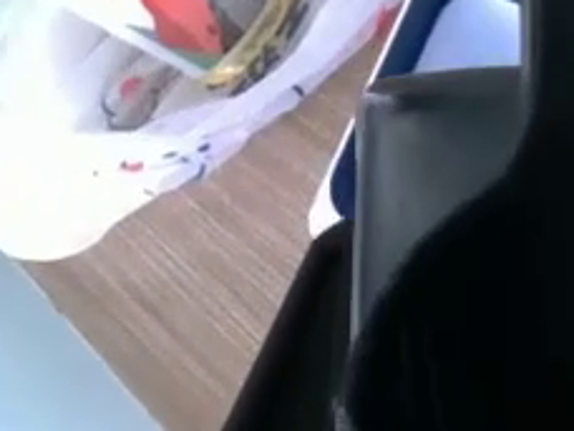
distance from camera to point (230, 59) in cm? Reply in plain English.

Point (230, 59) sits about 37.6 centimeters away.

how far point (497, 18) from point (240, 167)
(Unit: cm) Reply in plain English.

Close to 16.5 centimeters.

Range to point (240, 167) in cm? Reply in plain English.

Roughly 37.1 centimeters.

